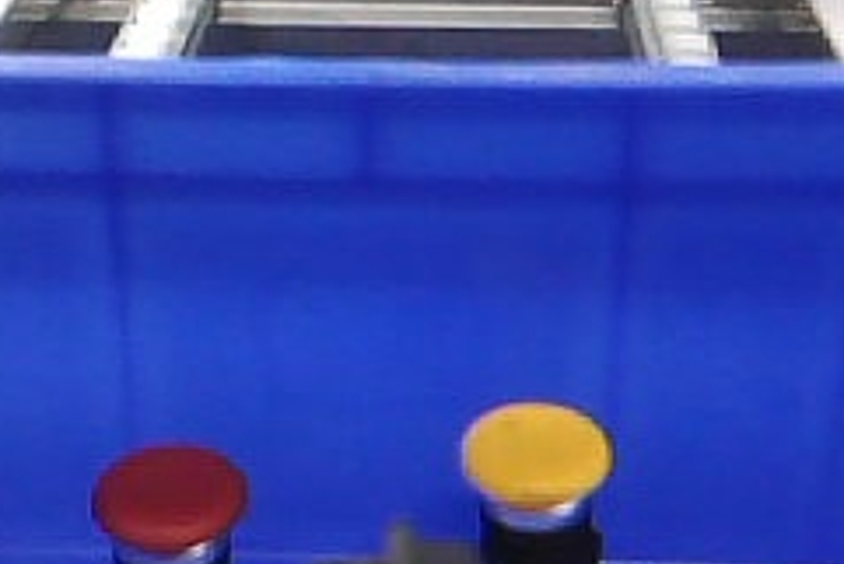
After a 180-degree roll of the camera about its lens axis, is the dark red button near 169,499 pictured to the left or right of the yellow button near 527,453?
right
Is it true or false that the dark red button near 169,499 lies on the side of the yellow button near 527,453 opposite the right?
true
